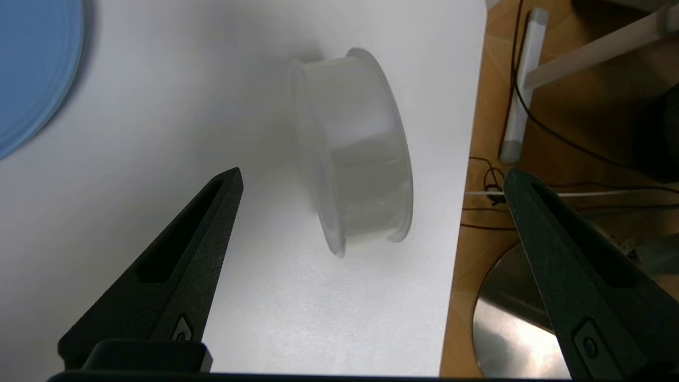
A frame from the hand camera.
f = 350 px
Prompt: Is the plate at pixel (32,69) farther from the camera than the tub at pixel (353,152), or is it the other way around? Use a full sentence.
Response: Comparing the plate at pixel (32,69) with the tub at pixel (353,152), the object at greater depth is the plate.

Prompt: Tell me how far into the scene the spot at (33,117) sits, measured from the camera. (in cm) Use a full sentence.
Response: The camera is separated from the spot at (33,117) by 19.8 cm.

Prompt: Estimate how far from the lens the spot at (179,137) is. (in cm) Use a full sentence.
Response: The spot at (179,137) sits 22.8 cm from the camera.

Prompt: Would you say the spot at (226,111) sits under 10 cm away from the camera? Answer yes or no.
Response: No

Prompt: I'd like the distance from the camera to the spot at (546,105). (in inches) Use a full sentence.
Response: The spot at (546,105) appears at a camera distance of 42.9 in.

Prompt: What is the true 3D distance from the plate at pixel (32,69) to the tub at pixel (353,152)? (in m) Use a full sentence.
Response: The tub at pixel (353,152) lies at a distance from the plate at pixel (32,69) of about 0.208 m.

